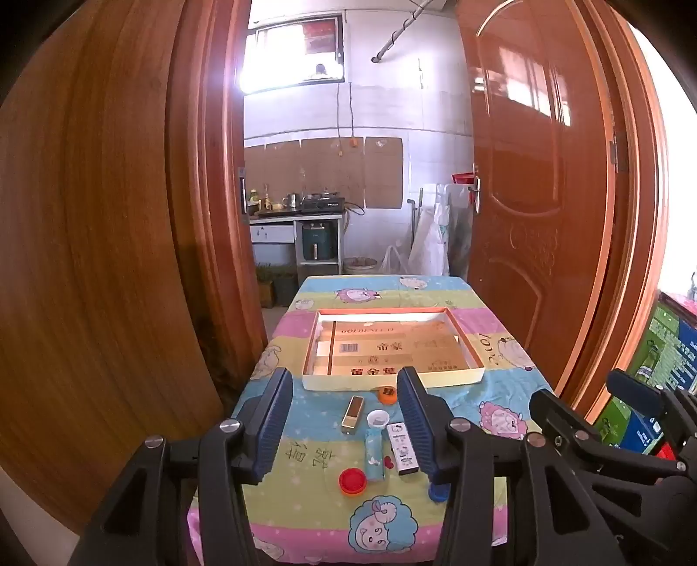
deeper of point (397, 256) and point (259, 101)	point (259, 101)
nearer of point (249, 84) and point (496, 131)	point (496, 131)
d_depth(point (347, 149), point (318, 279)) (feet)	3.9
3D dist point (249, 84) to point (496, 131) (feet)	7.6
